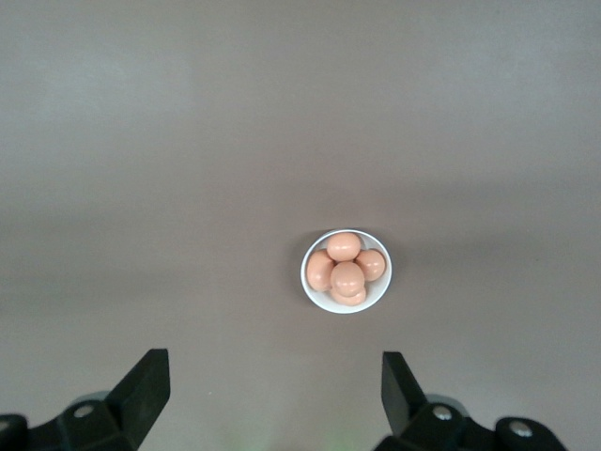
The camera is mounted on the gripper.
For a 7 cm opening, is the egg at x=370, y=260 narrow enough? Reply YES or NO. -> YES
